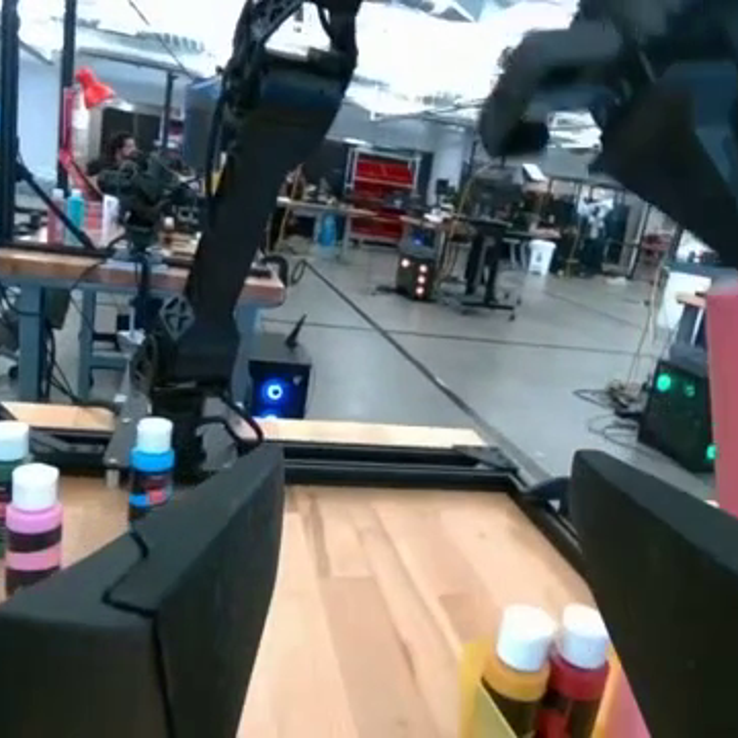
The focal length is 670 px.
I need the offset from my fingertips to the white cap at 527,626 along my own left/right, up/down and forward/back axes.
7 cm right / 19 cm down / 18 cm forward.
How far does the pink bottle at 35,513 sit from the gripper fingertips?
Approximately 39 cm.
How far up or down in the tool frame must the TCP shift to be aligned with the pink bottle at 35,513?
18 cm down.
